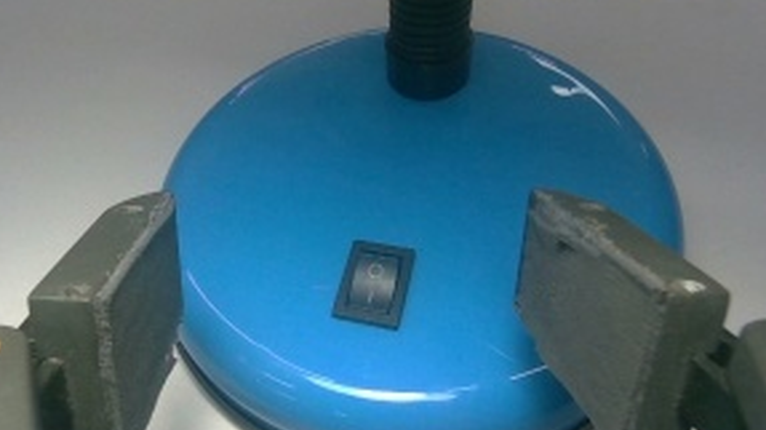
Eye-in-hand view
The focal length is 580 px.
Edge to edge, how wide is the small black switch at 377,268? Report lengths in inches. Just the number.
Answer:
0.6
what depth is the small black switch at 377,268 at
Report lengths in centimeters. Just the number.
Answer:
13.7
